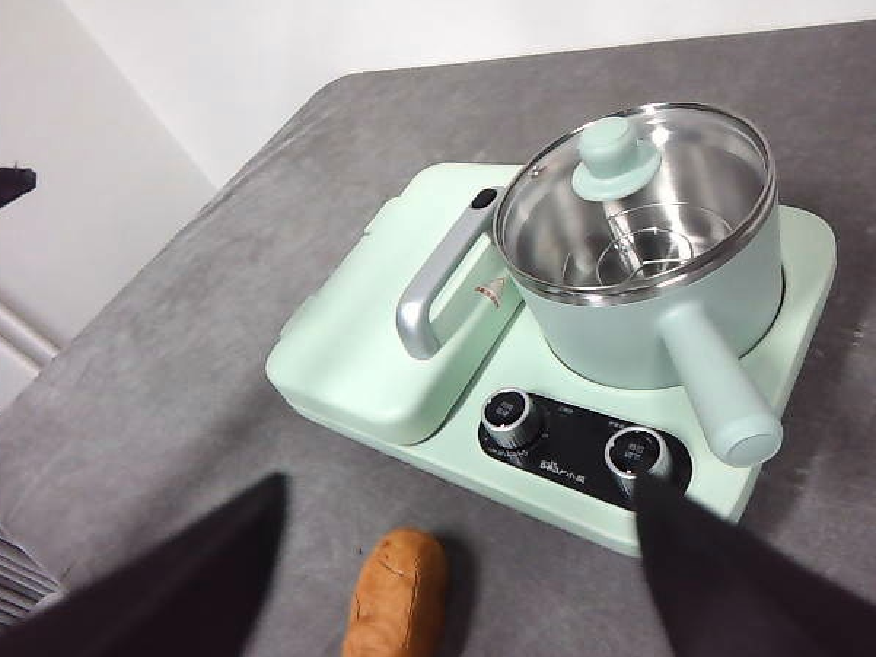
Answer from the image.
Is the lid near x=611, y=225 more or less of a hazard to an arm working on the right side of the view than to one on the left?
Answer:
more
If you cut the photo in half but wanted to keep the lid, which half would you keep, right or left?
Answer:
right
In the camera image, if the gripper moves a little to the left, is it moving toward or away from the mint-green griddle?
Answer:
toward
If the arm must grab whichever item is horizontally nearer the right edge of the image, which does it take, the mint-green griddle or the dial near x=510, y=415?
Answer:
the dial
